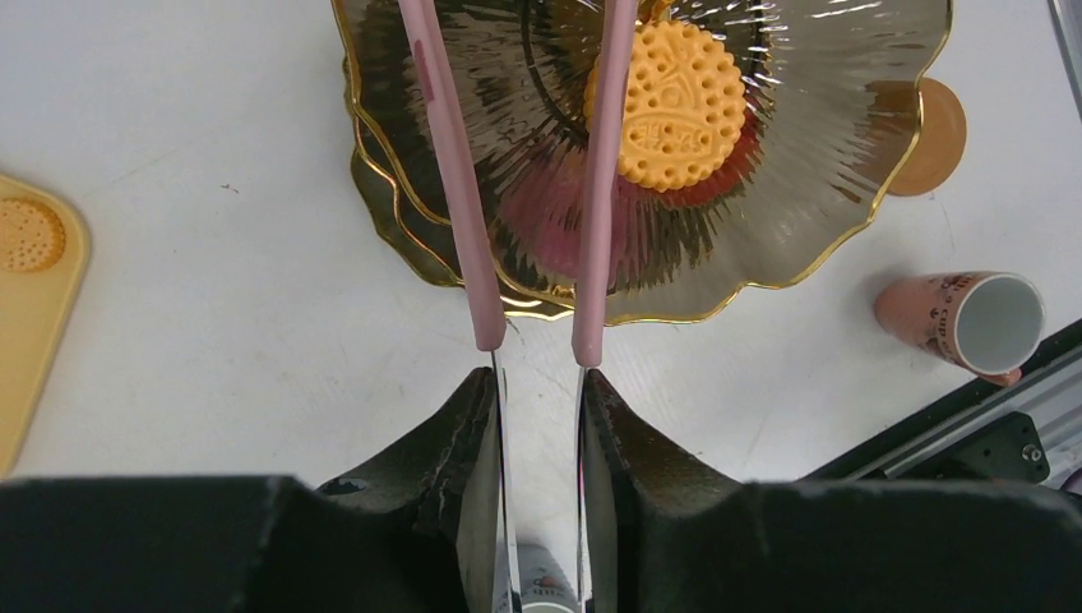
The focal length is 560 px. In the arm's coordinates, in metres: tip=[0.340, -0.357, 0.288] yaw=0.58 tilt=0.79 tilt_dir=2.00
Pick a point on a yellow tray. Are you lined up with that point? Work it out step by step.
Yellow tray: pixel (38, 290)
Spot straight below the gripper: (495, 304)
Gap right in the picture ≈ -0.300 m
Gap up in the picture ≈ 0.013 m
Picture right, in the arm's axes = (cos(yaw), sin(yaw)) = (cos(0.58), sin(0.58)) = (0.836, 0.548)
Picture up, in the arm's axes = (-sin(yaw), cos(yaw)) = (-0.548, 0.836)
Move = gap right * picture right + gap up * picture up = -0.300 * (0.836, 0.548) + 0.013 * (-0.548, 0.836) = (-0.258, -0.154) m
Target = tip + move = (0.340, -0.357) + (-0.258, -0.154) = (0.082, -0.511) m
Length of the move = sqrt((-0.258)^2 + (-0.154)^2) = 0.300 m
Lined up (within 0.02 m)? 0.300 >= 0.02, so no
